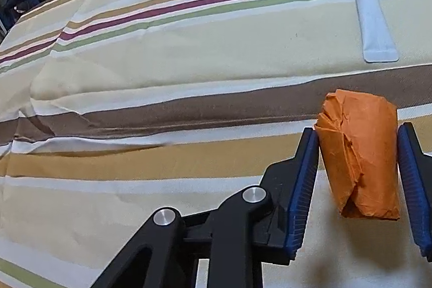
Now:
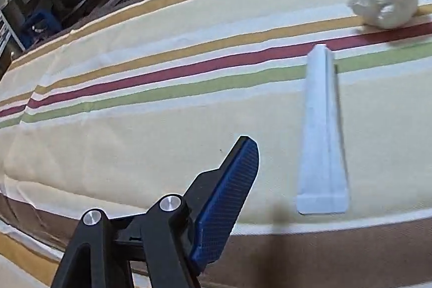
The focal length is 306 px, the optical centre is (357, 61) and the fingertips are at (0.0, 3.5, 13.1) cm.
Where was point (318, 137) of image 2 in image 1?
[373, 20]
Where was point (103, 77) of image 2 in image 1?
[157, 5]
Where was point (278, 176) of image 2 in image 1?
[346, 46]
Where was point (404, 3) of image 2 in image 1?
out of view
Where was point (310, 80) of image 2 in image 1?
out of view
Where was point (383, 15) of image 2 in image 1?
out of view
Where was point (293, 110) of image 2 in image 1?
[348, 12]
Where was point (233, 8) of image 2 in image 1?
out of view
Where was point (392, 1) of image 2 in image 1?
out of view
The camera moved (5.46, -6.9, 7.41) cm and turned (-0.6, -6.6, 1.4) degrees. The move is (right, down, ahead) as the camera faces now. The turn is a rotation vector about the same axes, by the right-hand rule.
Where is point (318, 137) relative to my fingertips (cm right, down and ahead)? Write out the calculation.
Match in image 1: (373, 20)
Lens distortion: small
Corrected for the turn = (373, 20) rotated by (0.6, 6.6, -1.4) degrees = (408, 15)
Shift in y = 15 - 137 = -122 px
Pixels from centre = 15 - 61 = -46 px
Depth = (focal length * move down - pixels from centre * move ahead) / shift = (306 * (-6.9) - (-46) * 7.41) / (-122) = (-2111.4 - (-340.86)) / (-122) = -1770.54 / (-122) = 14.5 cm
Right of the camera = (x - centre x) * depth / focal length = (318 - 357) * 14.5 / 306 = -1.8 cm
Down from the camera = (y - centre y) * depth / focal length = (137 - 61) * 14.5 / 306 = 3.6 cm
Offset = (right, down, depth) - fingertips = (-1.8, 3.6, 14.5) - (0.0, 3.5, 13.1) = (-1.8, 0.1, 1.4) cm
Between the fingers? maybe
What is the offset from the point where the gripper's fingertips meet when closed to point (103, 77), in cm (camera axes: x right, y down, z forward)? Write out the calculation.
Match in image 1: (157, 5)
Lens distortion: too large to triangulate
Depth: about 20.0 cm
Right of the camera: about -22.3 cm
Down from the camera: about 1.5 cm
Offset = (right, down, depth) - fingertips = (-22.3, 1.5, 20.0) - (0.0, 3.5, 13.1) = (-22.3, -2.0, 6.9) cm
Between the fingers? no
